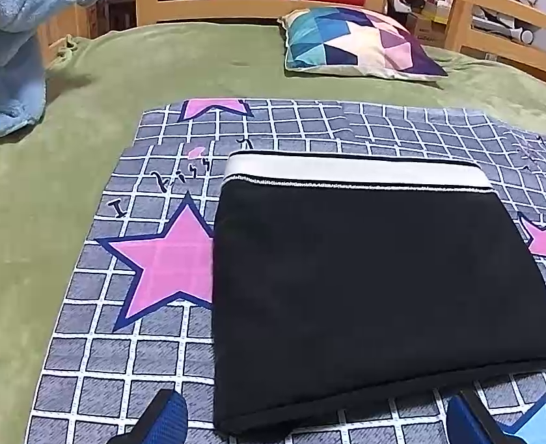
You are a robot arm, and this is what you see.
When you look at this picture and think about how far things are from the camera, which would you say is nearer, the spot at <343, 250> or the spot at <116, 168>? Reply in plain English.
Comparing the spot at <343, 250> with the spot at <116, 168>, the nearer to the camera is the spot at <343, 250>.
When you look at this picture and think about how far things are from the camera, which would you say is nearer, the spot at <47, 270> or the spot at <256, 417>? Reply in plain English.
Comparing the spot at <47, 270> with the spot at <256, 417>, the nearer to the camera is the spot at <256, 417>.
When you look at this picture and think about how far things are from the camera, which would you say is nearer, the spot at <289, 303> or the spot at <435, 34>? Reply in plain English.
Comparing the spot at <289, 303> with the spot at <435, 34>, the nearer to the camera is the spot at <289, 303>.
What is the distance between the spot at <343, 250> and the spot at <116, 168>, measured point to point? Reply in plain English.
The estimated distance from the spot at <116, 168> to the spot at <343, 250> is 0.322m.
